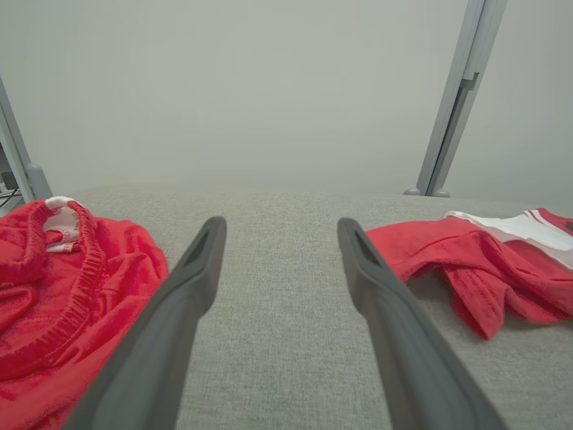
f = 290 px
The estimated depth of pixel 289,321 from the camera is 20.6 cm.
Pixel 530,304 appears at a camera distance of 19.6 cm.
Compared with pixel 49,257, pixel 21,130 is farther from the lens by 45.0 cm.
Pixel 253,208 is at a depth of 34.6 cm.
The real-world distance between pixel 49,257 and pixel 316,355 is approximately 22.5 cm.
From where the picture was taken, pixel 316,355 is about 18.6 cm away.
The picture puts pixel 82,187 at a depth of 76.2 cm.
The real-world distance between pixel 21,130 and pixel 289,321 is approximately 84.7 cm.
